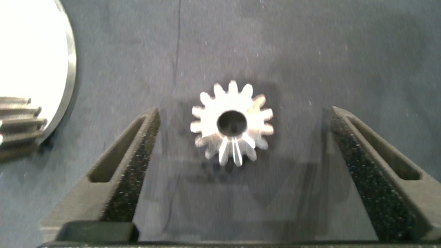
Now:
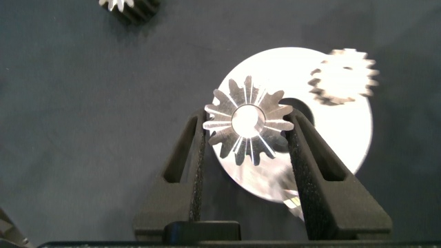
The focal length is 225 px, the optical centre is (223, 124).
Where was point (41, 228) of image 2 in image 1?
out of view
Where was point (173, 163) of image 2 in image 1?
on the gripper
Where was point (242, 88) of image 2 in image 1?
moved
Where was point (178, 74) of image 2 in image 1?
out of view
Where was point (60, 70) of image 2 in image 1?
out of view
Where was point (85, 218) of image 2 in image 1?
out of view
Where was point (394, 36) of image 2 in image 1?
out of view
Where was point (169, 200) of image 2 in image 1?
on the gripper
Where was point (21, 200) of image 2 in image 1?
out of view
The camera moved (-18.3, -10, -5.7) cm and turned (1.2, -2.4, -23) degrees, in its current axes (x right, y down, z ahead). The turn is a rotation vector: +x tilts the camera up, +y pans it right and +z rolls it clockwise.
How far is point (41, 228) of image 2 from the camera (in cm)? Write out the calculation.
Match in image 1: out of view, so can't triangulate
Depth by eye ≈ 23.9 cm
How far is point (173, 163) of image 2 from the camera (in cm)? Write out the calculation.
Match in image 1: it moves with the camera, so can't triangulate
Depth by eye ≈ 8.7 cm
